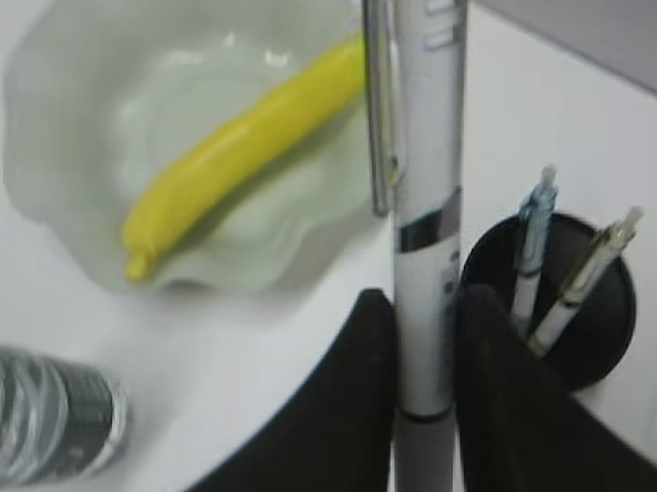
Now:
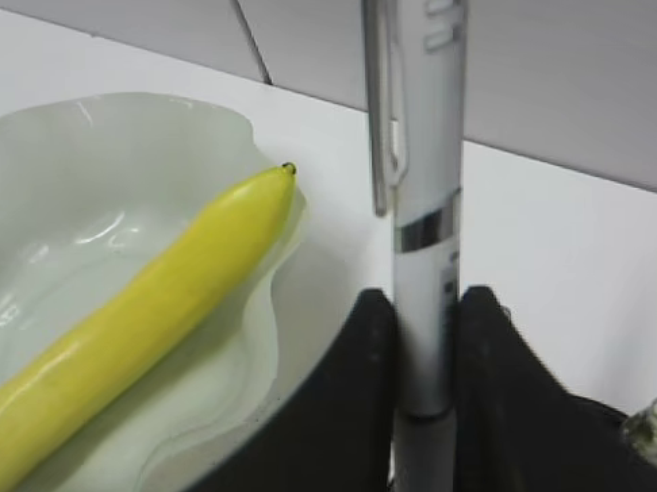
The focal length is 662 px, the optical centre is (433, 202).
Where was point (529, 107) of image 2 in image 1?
[551, 5]
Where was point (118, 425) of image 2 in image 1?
[248, 191]
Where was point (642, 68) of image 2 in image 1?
[640, 1]
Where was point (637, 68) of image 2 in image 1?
[636, 0]
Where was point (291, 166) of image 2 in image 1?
hidden
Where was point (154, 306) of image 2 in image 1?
[287, 118]
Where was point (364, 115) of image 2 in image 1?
out of view
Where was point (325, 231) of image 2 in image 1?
hidden
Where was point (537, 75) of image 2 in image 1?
out of view
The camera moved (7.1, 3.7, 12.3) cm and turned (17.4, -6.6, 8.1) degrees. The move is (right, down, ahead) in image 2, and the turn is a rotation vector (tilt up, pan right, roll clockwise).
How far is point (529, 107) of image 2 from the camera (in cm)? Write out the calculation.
Match in image 1: (551, 5)
Lens distortion: small
With the camera's turn undone = (551, 5) rotated by (-17.4, 6.6, -8.1) degrees = (610, 189)
Disparity in y = 189 − 107 = 82 px
Pixels from centre = 189 − 202 = -13 px
Depth = (focal length × move down − pixels from centre × move ahead) / disparity = (662 × 3.7 − (-13) × 12.3) / 82 = (2449.4 − (-159.9)) / 82 = 2609.3 / 82 = 31.8 cm
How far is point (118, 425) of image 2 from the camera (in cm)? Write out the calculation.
Match in image 1: (248, 191)
Lens distortion: small
With the camera's turn undone = (248, 191) rotated by (-17.4, 6.6, -8.1) degrees = (336, 417)
Disparity in x = 336 − 118 = 218 px
Pixels from centre = 336 − 433 = -97 px
Depth = (focal length × move right − pixels from centre × move ahead) / disparity = (662 × 7.1 − (-97) × 12.3) / 218 = (4700.2 − (-1193.1)) / 218 = 5893.3 / 218 = 27.0 cm
